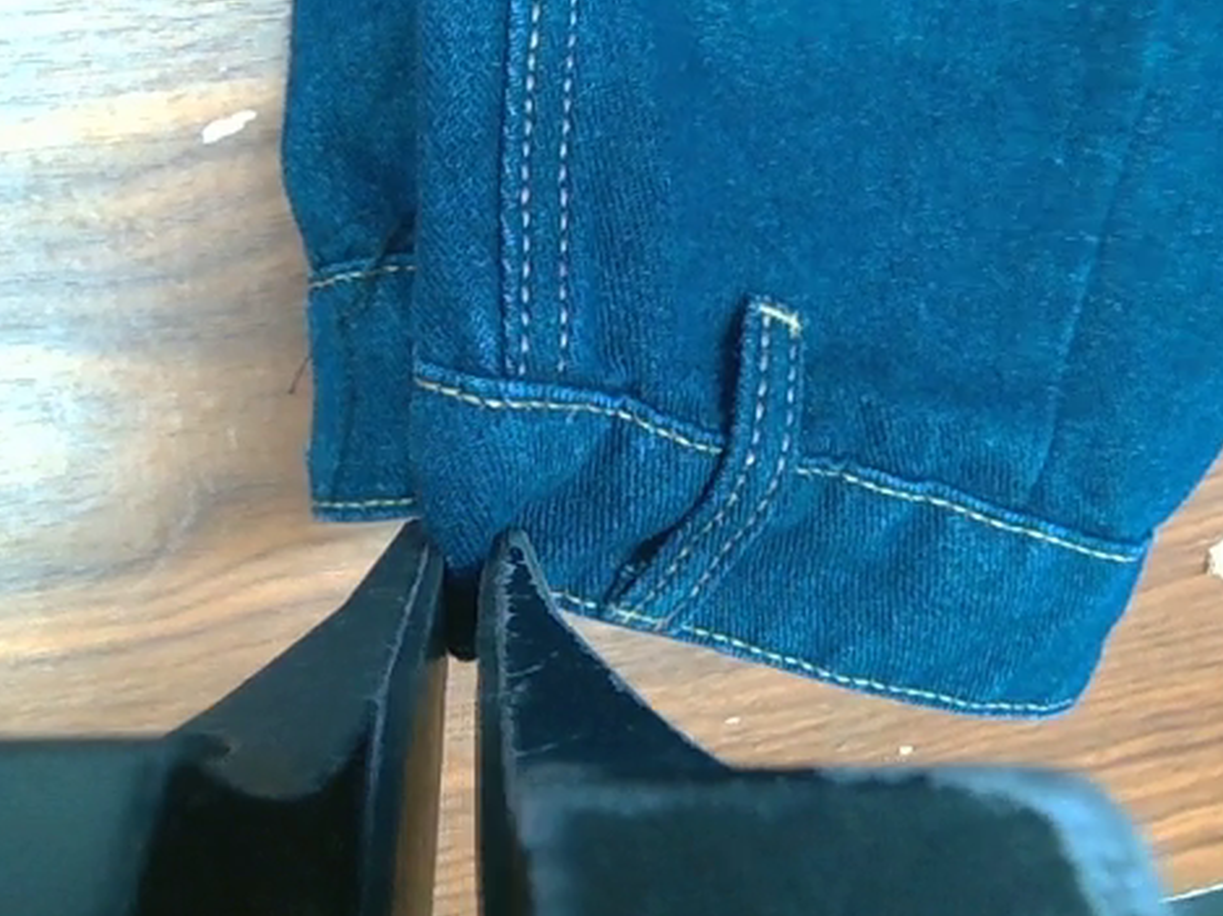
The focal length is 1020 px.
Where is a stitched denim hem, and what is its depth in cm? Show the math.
Location: (358, 298)
Endpoints: (360, 262), (362, 520)
Span in pixels = sqrt((362 - 360)**2 + (520 - 262)**2) = 258 px
Real span ~ 4.5 cm
Depth = focal length * real span / span in pixels = 1020 * 4.5 / 258 = 17.8 cm
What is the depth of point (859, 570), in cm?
19.3
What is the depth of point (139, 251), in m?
0.178
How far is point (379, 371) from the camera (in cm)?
17.6
